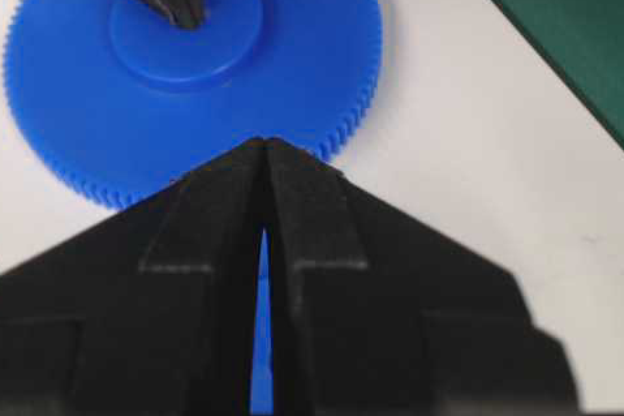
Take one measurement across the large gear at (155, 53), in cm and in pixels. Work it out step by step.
True size: about 14.8 cm
Endpoints: (5, 89), (376, 1)
Size in the image = sqrt((376 - 5)^2 + (89 - 1)^2) = 381 px
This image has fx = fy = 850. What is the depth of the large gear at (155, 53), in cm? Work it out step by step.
Distance from the camera = focal length * true size / size in the image = 850 * 14.8 / 381 = 33.0 cm
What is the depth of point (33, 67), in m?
0.329
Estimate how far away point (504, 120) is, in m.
0.327
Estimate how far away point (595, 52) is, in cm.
34.1
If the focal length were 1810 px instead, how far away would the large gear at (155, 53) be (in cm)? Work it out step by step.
Distance from the camera = focal length * true size / size in the image = 1810 * 14.8 / 381 = 70.3 cm
